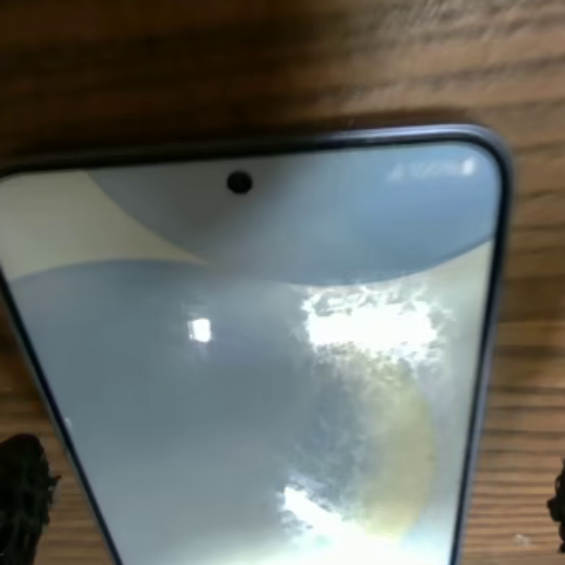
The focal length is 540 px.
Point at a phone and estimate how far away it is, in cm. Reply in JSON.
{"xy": [249, 285], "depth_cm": 8.1}
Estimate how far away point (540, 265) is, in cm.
9.3
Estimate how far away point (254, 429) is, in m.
0.096
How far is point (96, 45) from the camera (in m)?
0.070
